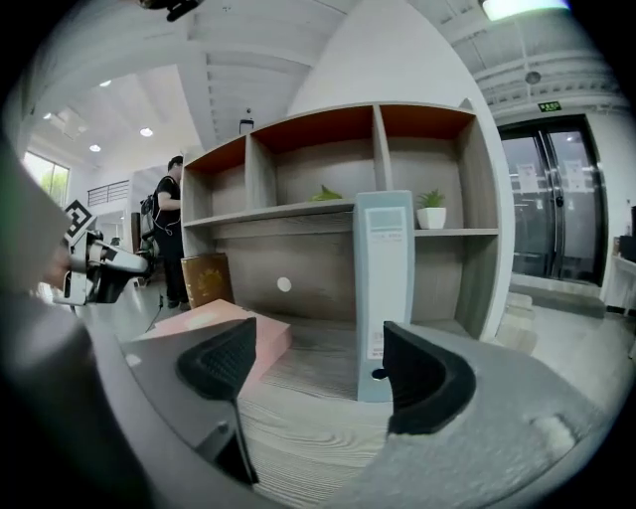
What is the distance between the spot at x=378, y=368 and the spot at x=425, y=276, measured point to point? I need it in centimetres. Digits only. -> 31.0
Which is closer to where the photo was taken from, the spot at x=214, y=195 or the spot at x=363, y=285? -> spot at x=363, y=285
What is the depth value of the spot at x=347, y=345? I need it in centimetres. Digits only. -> 33.2
